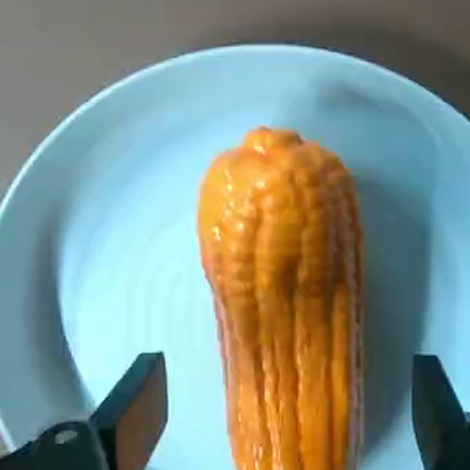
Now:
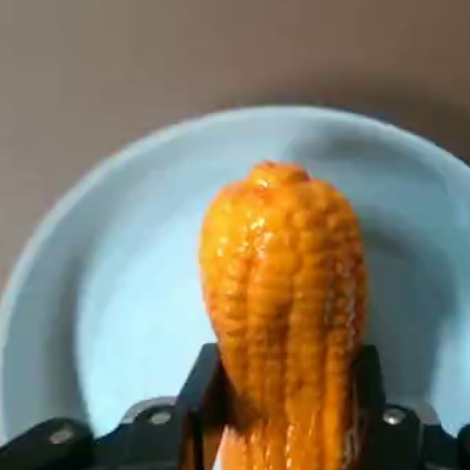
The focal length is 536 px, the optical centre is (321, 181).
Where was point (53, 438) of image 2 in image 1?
on the gripper
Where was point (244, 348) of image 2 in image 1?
moved
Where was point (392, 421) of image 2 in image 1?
on the gripper
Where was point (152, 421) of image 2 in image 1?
on the gripper
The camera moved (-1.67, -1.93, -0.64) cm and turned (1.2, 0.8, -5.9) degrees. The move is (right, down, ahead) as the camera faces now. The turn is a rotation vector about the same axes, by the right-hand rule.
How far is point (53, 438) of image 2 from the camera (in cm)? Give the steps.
Same point in image 1: it moves with the camera, so can't triangulate
Estimated depth ≈ 10.0 cm
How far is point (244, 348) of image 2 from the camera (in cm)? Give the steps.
Same point in image 1: it moved, so can't triangulate
Estimated depth ≈ 12.4 cm
